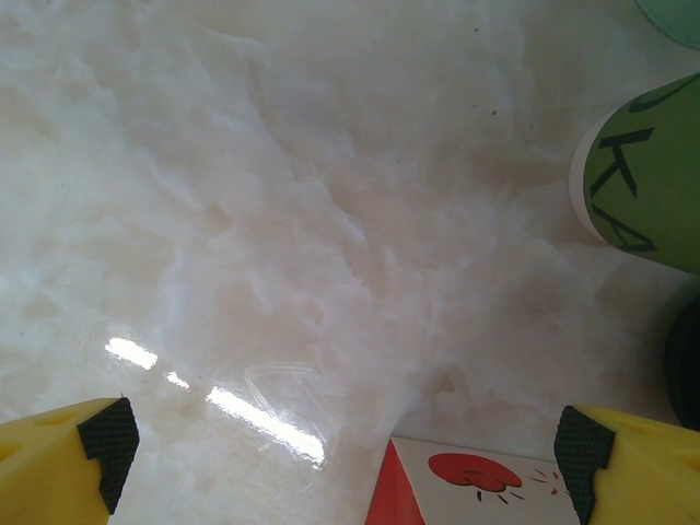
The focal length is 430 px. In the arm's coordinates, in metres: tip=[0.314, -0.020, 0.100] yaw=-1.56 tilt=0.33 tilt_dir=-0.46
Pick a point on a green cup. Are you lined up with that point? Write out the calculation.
Green cup: pixel (636, 164)
Where the gripper would land: (314, 313)
Gap right in the picture ≈ 0.100 m
Gap up in the picture ≈ 0.059 m
Picture right, in the arm's axes = (cos(yaw), sin(yaw)) = (cos(-1.56), sin(-1.56)) = (0.011, -1.000)
Picture up, in the arm's axes = (-sin(yaw), cos(yaw)) = (1.000, 0.011)
Move = gap right · picture right + gap up · picture up = 0.100 · (0.011, -1.000) + 0.059 · (1.000, 0.011) = (0.060, -0.099) m
Target = tip + move = (0.314, -0.020) + (0.060, -0.099) = (0.374, -0.119) m
Distance to move = √(0.060² + (-0.099)²) = 0.116 m
Lined up (within 0.02 m)? 0.116 ≥ 0.02, so no
